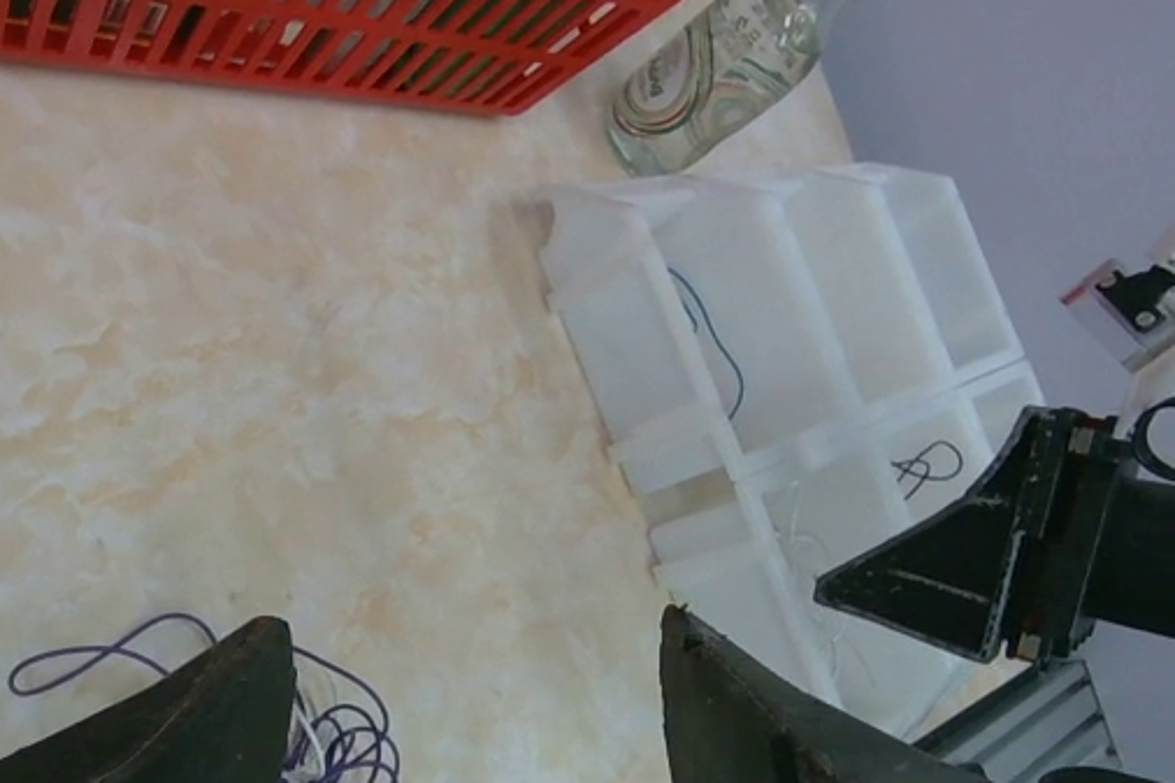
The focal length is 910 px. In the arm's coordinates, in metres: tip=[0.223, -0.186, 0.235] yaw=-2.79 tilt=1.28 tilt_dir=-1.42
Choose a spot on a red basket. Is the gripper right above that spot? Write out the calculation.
Red basket: at (484, 36)
Going straight down, the gripper lands at: (130, 749)
Error right in the image ≈ 0.098 m
Error up in the image ≈ 0.321 m
Image right, in the arm's axes = (cos(yaw), sin(yaw)) = (cos(-2.79), sin(-2.79)) = (-0.939, -0.344)
Image up, in the arm's axes = (-sin(yaw), cos(yaw)) = (0.344, -0.939)
Move = error right × image right + error up × image up = 0.098 × (-0.939, -0.344) + 0.321 × (0.344, -0.939) = (0.018, -0.335) m
Target = tip + move = (0.223, -0.186) + (0.018, -0.335) = (0.241, -0.521) m
Length of the move = √(0.018² + (-0.335)²) = 0.335 m
Lined up (within 0.02 m)? 0.335 ≥ 0.02, so no
